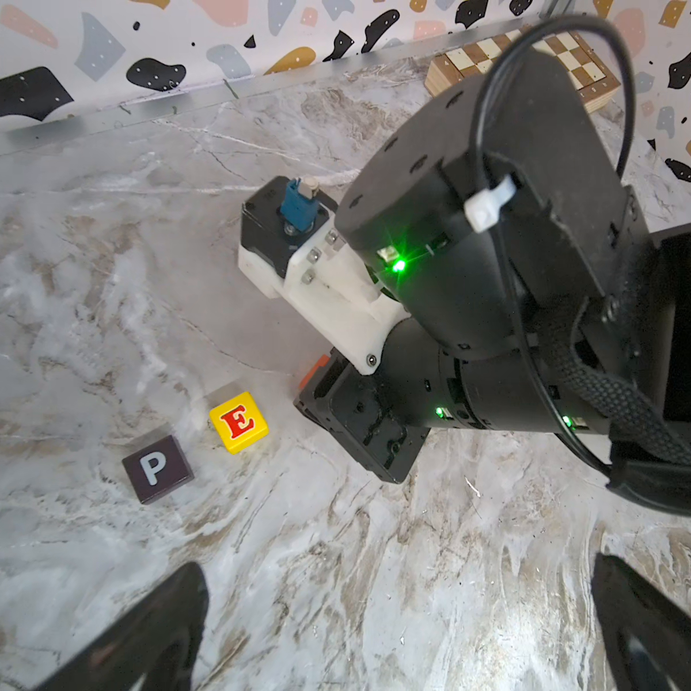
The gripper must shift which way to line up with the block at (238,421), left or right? Looks like left.
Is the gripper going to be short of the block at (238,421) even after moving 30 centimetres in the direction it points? No.
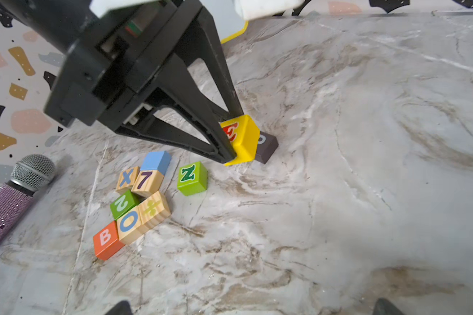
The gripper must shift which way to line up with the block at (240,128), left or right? Looks like left.
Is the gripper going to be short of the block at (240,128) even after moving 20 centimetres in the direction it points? No.
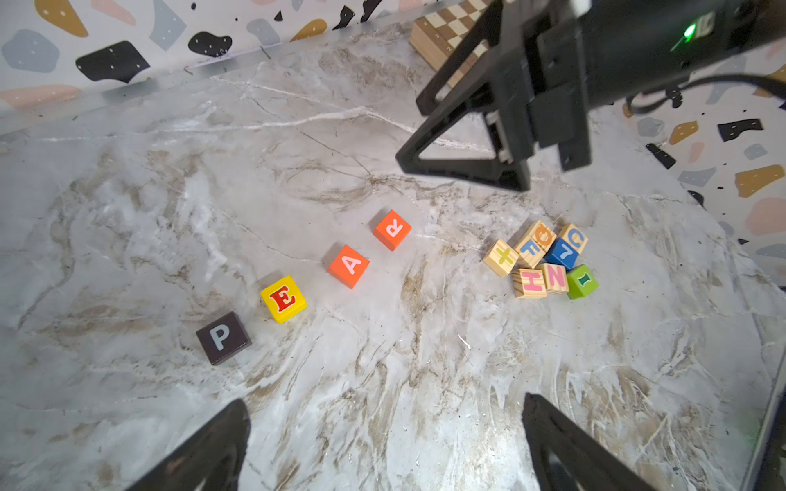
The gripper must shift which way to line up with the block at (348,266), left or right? Looks like left.
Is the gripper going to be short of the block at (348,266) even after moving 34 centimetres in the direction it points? No.
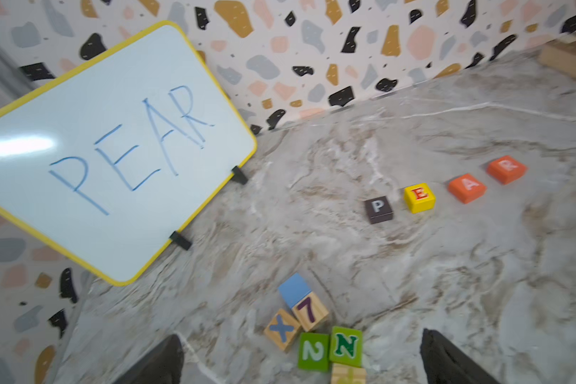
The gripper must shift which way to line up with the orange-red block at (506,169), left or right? Looks like right.
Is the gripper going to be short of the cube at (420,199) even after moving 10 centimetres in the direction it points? Yes.
